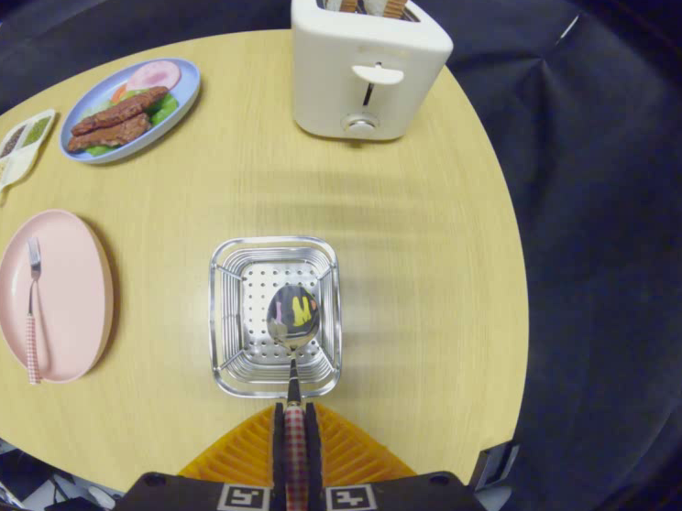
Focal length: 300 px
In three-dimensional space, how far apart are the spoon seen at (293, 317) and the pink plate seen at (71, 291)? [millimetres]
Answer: approx 262 millimetres
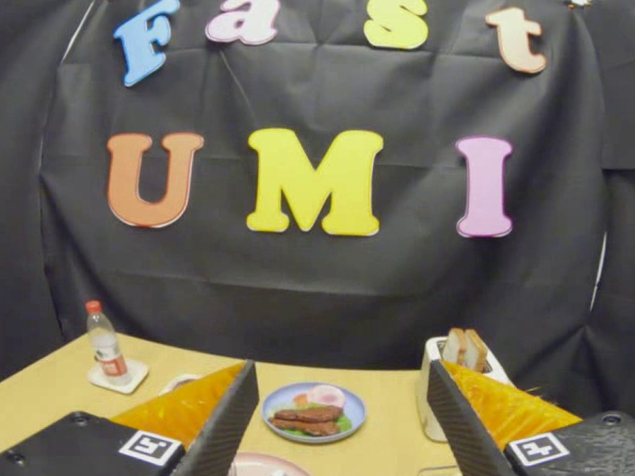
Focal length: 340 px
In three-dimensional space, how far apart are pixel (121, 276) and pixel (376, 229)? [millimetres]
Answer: approx 775 millimetres
